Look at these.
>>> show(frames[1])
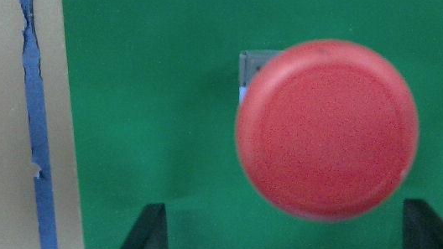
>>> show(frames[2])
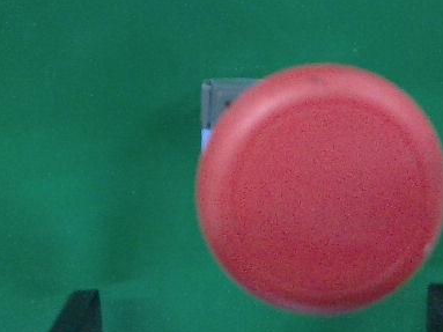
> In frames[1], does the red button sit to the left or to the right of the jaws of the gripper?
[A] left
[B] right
B
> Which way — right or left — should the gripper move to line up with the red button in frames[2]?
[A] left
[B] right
B
